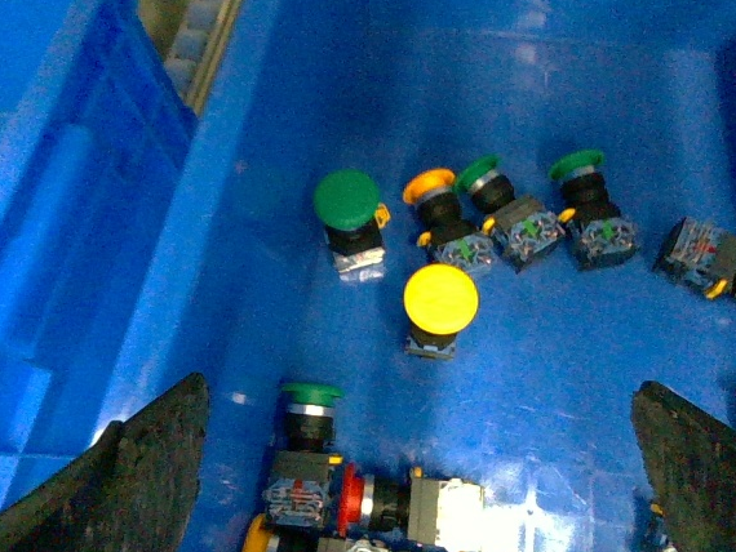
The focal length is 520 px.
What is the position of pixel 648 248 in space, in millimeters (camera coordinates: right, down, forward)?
(191, -19, 347)

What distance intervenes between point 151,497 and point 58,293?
0.184 meters

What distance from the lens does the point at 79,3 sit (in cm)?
25.1

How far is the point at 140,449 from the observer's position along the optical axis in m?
0.076

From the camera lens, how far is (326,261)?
352mm

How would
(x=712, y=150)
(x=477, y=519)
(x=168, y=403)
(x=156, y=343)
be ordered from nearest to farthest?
(x=168, y=403), (x=156, y=343), (x=477, y=519), (x=712, y=150)

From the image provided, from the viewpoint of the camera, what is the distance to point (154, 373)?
15.4cm

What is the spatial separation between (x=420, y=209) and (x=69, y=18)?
22.0 centimetres

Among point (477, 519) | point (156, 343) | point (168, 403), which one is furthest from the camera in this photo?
point (477, 519)

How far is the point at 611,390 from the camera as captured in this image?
309mm

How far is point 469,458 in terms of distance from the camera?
294 mm

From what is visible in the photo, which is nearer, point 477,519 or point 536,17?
point 477,519

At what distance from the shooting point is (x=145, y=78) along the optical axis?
0.957 ft

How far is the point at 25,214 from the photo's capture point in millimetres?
209

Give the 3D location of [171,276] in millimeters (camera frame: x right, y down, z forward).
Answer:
(-65, 0, 169)

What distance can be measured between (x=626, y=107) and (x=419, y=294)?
0.263 meters

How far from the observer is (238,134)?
197 mm

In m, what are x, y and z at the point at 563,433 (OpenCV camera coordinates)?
(0.115, 0.093, 0.300)

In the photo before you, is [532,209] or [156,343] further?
[532,209]

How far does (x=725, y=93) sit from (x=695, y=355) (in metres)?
0.215

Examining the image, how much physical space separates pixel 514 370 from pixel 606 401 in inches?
2.22

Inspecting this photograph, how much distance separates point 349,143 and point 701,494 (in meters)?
0.349

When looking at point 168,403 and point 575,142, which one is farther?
point 575,142
